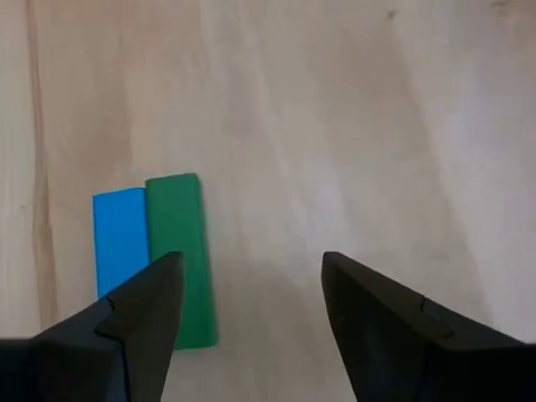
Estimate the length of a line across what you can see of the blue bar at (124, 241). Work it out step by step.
Real size ≈ 2.3 cm
Edges: (95, 244), (146, 240)
Size in the image = √((146 − 95)² + (244 − 240)²) = 51 px
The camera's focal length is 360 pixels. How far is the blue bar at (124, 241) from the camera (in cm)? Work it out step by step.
Distance from the camera = focal length × real size ÷ size in the image = 360 × 2.3 ÷ 51 = 16.2 cm
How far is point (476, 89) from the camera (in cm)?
16.7
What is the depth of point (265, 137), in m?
0.175
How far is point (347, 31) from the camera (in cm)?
18.1
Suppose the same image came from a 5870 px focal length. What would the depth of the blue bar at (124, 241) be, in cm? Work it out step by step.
Distance from the camera = focal length × real size ÷ size in the image = 5870 × 2.3 ÷ 51 = 264.7 cm
